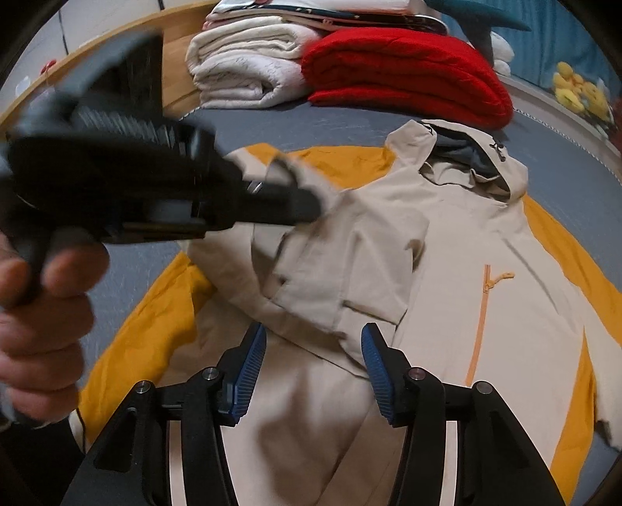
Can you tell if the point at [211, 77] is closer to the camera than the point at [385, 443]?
No

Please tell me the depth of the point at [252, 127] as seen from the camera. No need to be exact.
0.57 metres

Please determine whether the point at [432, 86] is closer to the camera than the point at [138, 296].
No

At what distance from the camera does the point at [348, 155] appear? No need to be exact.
0.37 metres

